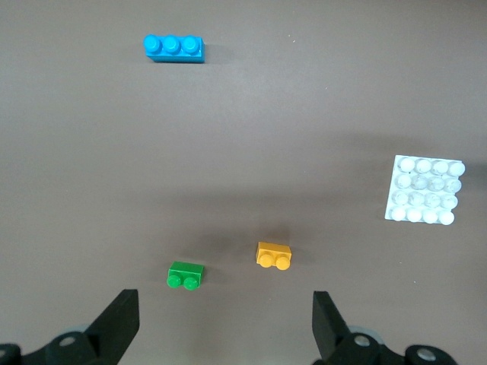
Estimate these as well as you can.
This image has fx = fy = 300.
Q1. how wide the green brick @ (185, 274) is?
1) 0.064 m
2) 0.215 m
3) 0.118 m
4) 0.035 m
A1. 1)

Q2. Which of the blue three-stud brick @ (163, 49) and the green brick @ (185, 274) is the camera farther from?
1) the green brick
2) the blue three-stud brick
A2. 1)

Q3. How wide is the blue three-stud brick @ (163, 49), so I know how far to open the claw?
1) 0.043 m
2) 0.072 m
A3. 1)

